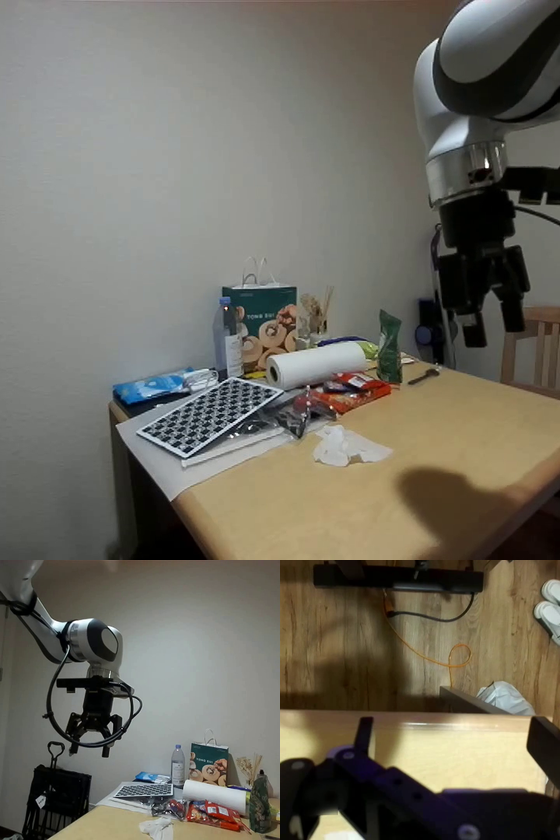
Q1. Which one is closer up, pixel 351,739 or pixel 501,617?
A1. pixel 351,739

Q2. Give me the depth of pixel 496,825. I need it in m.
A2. 0.08 m

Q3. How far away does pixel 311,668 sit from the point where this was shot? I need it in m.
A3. 1.22 m

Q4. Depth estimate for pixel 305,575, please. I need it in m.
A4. 1.16 m

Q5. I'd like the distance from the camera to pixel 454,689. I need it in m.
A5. 1.20 m

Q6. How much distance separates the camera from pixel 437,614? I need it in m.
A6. 1.24 m

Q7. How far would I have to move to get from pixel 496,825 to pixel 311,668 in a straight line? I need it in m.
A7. 1.25 m

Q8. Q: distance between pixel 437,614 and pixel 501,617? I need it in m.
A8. 0.28 m

